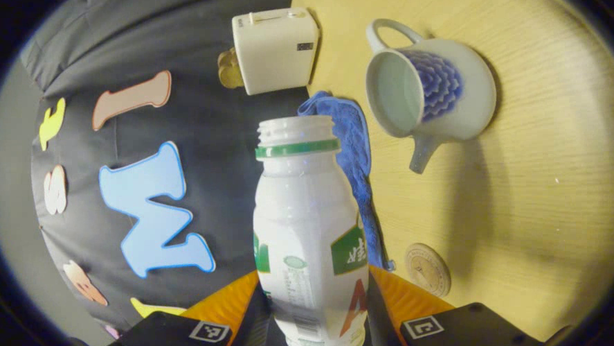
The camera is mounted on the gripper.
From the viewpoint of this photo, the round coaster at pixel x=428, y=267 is 9.7 inches away.
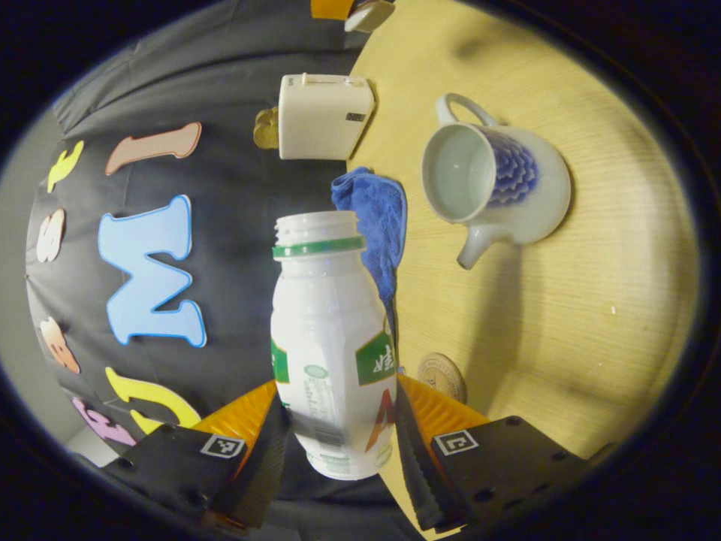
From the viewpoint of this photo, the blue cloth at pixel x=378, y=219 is 14.2 inches away.
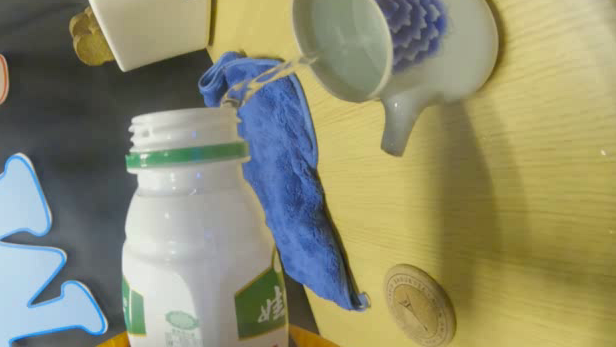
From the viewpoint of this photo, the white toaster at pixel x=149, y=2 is 14.1 inches away.
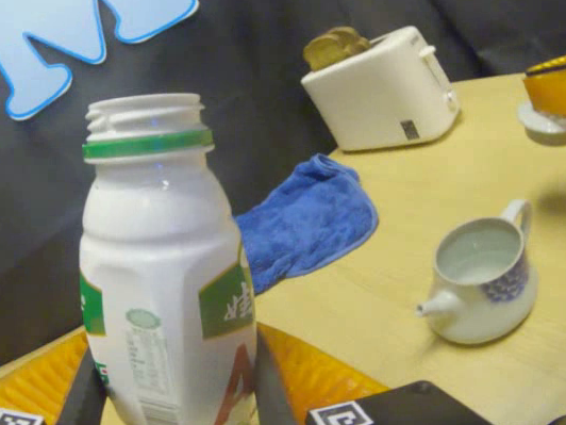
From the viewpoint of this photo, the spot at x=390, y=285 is 12.0 inches away.
